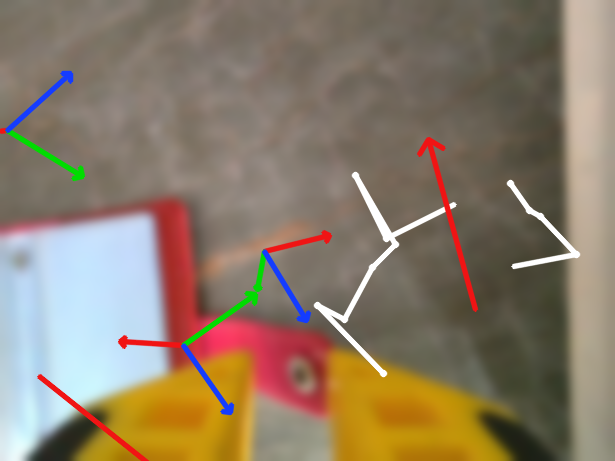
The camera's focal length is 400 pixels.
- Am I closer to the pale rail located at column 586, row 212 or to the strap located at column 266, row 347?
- The strap.
